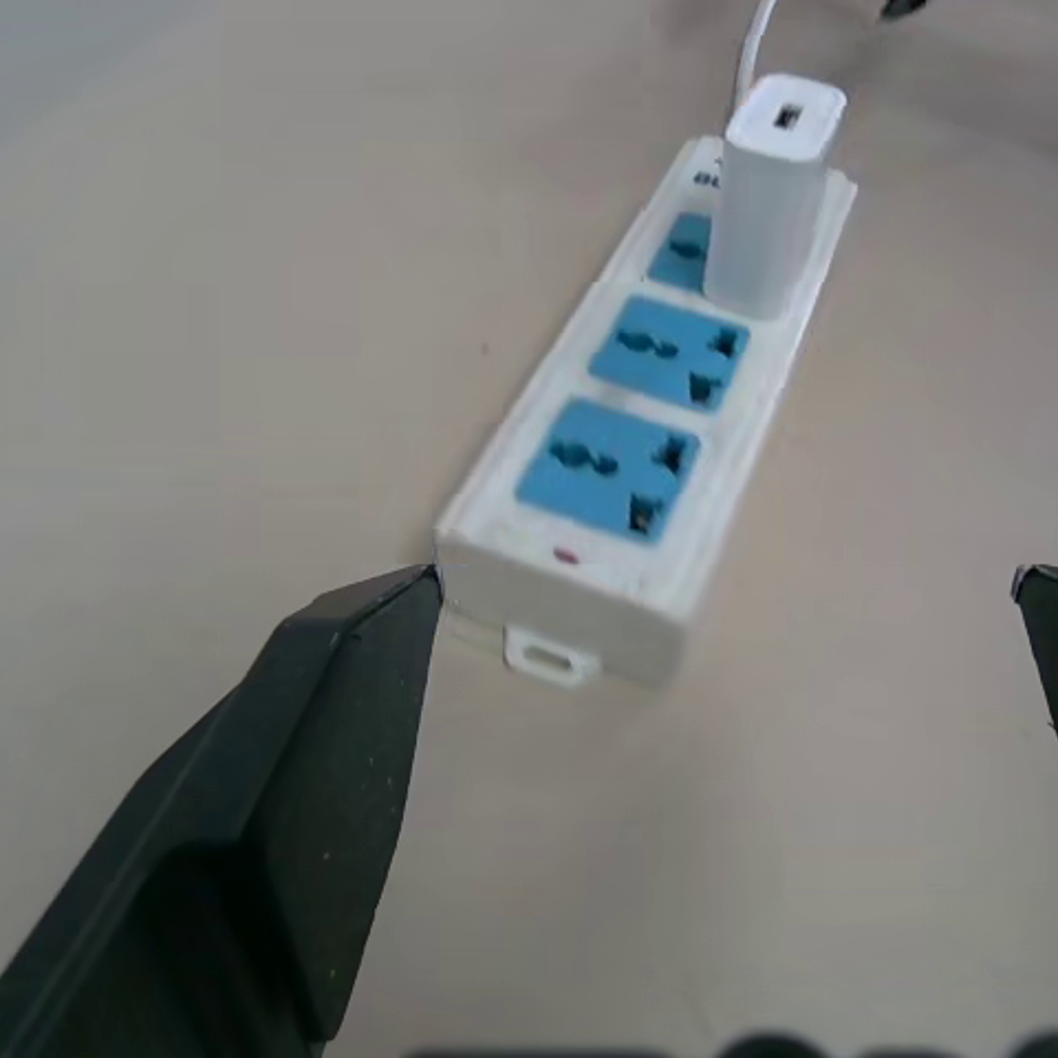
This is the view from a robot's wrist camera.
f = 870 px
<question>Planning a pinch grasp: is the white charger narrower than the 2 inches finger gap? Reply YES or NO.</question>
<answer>YES</answer>
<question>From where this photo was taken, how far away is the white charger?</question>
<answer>Estimated at 8 inches.</answer>
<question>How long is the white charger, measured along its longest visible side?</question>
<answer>2 inches.</answer>
